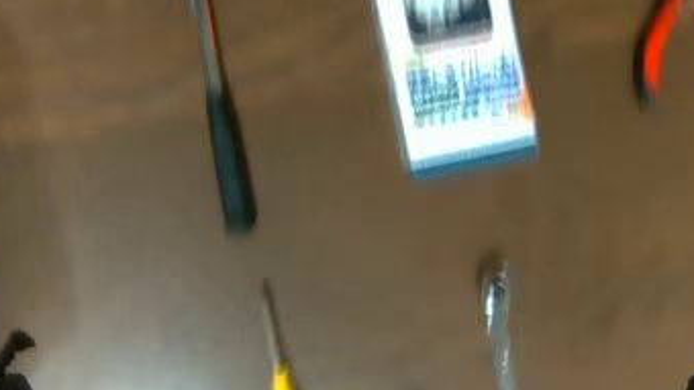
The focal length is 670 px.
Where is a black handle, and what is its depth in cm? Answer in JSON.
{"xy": [223, 119], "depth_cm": 37.6}
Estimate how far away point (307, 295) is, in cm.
39.0
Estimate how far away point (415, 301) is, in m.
0.396
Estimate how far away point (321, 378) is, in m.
0.391
